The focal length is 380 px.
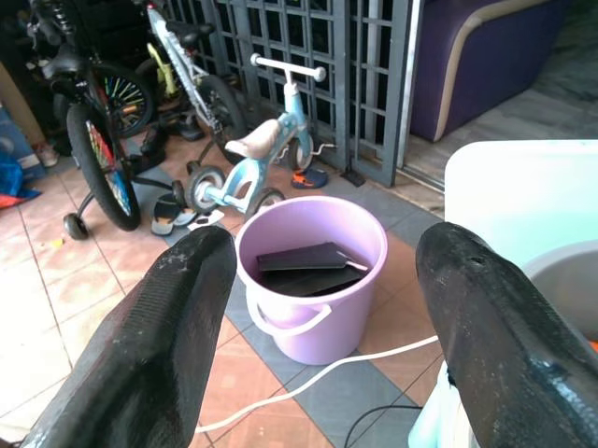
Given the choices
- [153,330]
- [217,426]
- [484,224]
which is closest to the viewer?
[153,330]

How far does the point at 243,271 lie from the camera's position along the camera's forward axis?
76.0 cm

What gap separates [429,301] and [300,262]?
0.77 m

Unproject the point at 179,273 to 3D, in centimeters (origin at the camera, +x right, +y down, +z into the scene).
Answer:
(-2.3, 0.9, 7.1)

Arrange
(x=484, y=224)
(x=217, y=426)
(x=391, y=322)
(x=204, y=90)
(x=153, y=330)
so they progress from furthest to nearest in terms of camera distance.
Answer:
(x=204, y=90) > (x=391, y=322) > (x=217, y=426) > (x=484, y=224) > (x=153, y=330)

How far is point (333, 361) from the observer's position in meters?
0.89

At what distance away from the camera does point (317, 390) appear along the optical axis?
86.2cm

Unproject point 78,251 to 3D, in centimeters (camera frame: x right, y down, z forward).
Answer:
(-74.3, 9.0, 125.9)

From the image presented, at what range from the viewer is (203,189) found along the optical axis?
4.216 ft

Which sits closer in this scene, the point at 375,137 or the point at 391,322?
the point at 391,322

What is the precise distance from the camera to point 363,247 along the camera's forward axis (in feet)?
2.87

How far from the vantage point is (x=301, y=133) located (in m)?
1.35

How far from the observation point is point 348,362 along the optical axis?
901 mm

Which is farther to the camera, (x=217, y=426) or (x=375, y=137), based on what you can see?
(x=375, y=137)

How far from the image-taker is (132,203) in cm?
130.0

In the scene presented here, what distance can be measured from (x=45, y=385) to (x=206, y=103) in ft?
3.41

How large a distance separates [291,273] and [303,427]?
1.087 ft

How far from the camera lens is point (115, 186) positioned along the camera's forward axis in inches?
49.27

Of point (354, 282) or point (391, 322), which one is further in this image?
point (391, 322)

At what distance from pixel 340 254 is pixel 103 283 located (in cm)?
75.2

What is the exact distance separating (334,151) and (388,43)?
1.374ft

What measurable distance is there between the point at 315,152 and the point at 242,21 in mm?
611

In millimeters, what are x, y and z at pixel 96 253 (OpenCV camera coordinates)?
(-676, 96, 1247)
